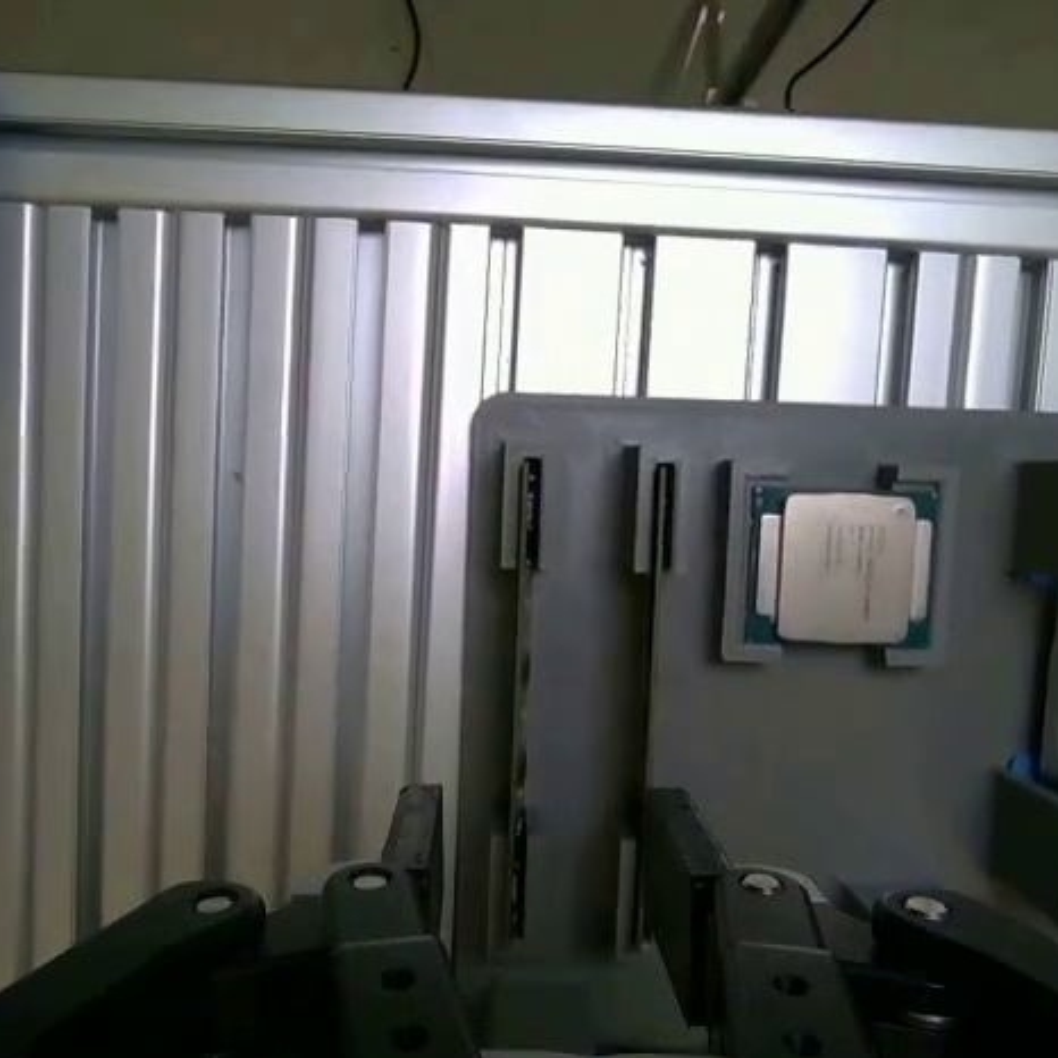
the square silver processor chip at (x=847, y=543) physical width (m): 0.039
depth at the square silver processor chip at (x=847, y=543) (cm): 24.9
